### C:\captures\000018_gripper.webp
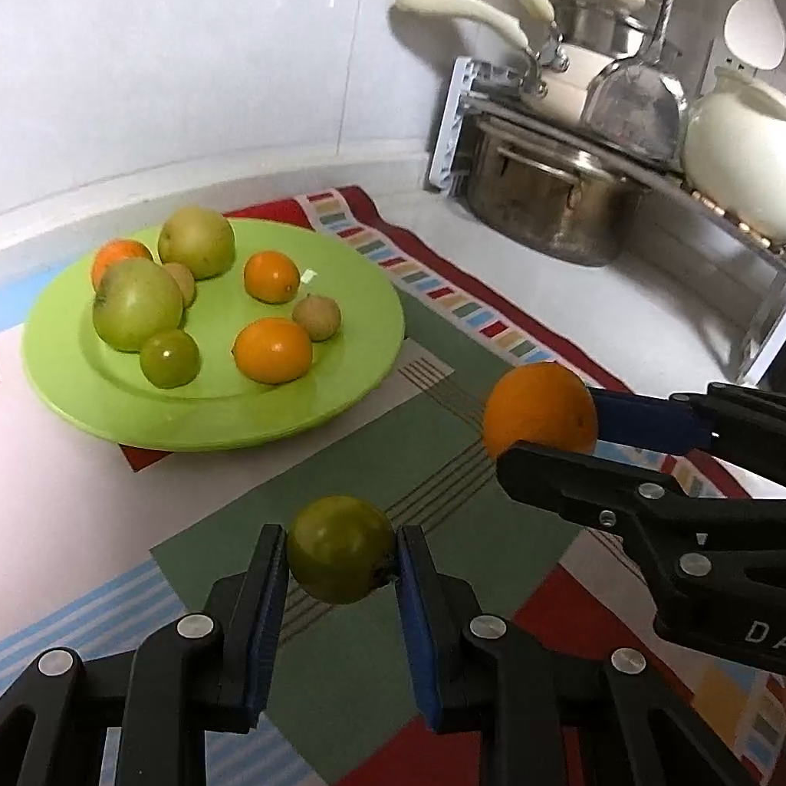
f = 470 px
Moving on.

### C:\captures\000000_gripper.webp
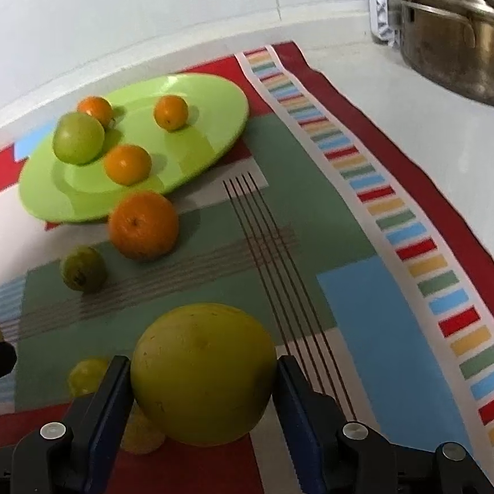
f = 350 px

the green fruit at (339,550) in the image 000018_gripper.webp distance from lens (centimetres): 11
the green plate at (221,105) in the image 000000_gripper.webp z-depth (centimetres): 29
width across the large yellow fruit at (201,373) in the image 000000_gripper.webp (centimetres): 5
